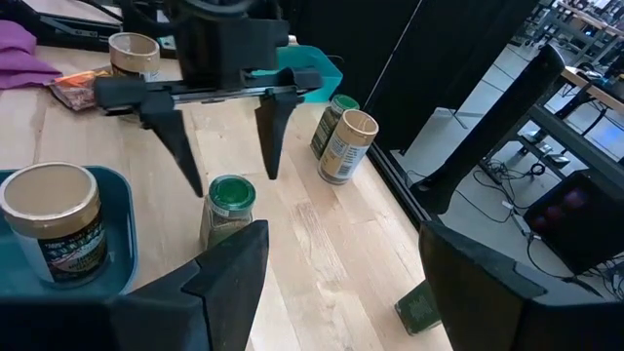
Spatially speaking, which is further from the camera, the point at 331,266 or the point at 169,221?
the point at 331,266

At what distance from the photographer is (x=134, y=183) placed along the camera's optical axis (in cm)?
39.6

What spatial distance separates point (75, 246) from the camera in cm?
25.5

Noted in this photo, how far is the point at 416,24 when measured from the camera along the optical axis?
1465 millimetres

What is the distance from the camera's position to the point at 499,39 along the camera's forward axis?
6.005 feet

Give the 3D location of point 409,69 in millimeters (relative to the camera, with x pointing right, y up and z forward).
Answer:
(507, 567, 1664)

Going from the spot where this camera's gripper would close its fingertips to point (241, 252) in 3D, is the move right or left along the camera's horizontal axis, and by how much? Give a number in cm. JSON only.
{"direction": "left", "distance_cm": 2.9}

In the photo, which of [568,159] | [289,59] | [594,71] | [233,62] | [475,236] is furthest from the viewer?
[568,159]

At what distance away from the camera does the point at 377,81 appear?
1648 millimetres

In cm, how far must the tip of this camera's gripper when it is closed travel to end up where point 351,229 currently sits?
36.3

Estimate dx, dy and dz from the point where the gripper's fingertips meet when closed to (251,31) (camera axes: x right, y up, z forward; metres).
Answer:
(-0.052, 0.114, 0.097)

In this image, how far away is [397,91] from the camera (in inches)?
68.97

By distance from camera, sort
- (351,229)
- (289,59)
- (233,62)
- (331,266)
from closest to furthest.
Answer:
(233,62), (331,266), (351,229), (289,59)

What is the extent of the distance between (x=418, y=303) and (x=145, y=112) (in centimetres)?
33.6

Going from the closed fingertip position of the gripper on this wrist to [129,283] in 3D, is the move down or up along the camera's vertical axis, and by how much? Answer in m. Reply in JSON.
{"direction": "down", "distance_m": 0.064}

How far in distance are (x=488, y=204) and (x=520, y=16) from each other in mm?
1179

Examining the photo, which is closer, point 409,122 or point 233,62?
point 233,62

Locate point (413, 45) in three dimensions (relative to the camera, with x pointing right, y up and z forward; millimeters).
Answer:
(493, 650, 1551)

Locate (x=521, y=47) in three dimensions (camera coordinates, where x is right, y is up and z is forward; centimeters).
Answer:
(318.1, 199.5, 480.4)

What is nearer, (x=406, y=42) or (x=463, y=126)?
(x=406, y=42)

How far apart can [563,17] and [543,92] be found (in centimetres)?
394.9

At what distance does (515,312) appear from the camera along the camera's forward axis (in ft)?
0.206

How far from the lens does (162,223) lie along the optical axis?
37.2 cm

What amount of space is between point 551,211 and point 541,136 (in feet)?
2.932

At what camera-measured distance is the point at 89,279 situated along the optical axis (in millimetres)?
297

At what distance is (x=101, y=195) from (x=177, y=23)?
0.637ft

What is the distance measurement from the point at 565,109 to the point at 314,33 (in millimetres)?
2241
